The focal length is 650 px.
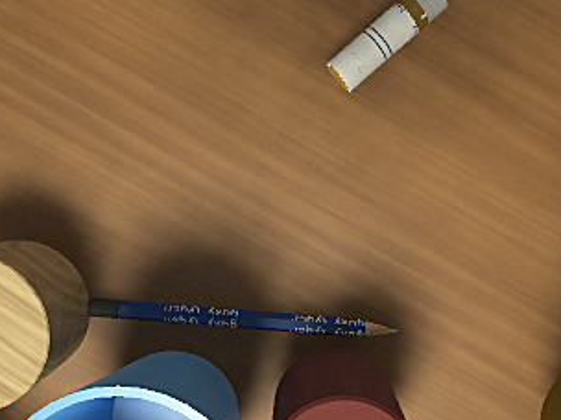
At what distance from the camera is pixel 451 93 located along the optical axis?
264mm

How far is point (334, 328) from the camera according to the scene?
0.862 ft

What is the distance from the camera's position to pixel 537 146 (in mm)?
264

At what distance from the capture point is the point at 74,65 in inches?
10.54

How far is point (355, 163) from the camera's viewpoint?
266 millimetres

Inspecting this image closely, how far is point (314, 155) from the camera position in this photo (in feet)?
0.88

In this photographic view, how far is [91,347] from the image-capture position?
0.898ft

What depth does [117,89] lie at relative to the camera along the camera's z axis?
0.27 m

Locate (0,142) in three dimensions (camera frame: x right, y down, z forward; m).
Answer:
(-0.114, -0.027, 0.270)
